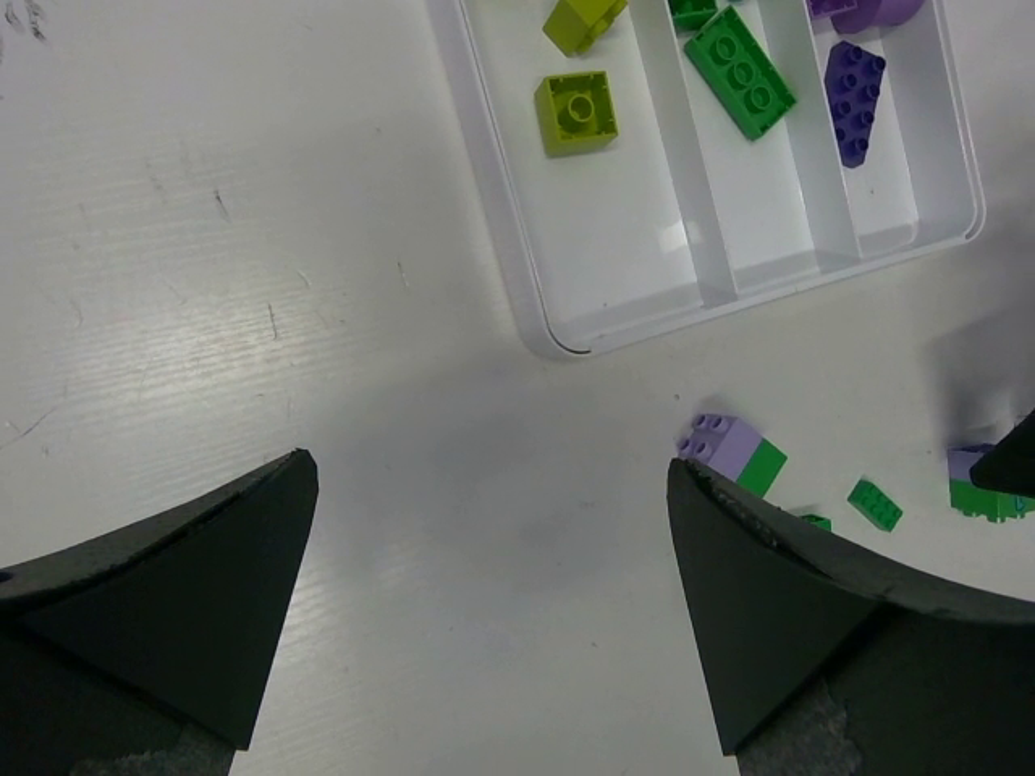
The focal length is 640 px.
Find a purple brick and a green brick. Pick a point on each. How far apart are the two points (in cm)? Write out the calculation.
Purple brick: pixel (723, 443), depth ≈ 32.6 cm
Green brick: pixel (867, 497), depth ≈ 38.1 cm
Difference in the image plane ≈ 11.3 cm
Depth difference = 38.1 − 32.6 = 5.5 cm
Total distance = √(difference in the image plane² + depth difference²) = √(11.3² + 5.5²) = 12.6 cm
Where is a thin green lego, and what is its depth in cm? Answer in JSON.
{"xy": [728, 55], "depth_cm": 34.0}
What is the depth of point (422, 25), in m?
0.308
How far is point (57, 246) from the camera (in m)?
0.271
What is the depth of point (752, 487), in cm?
33.0
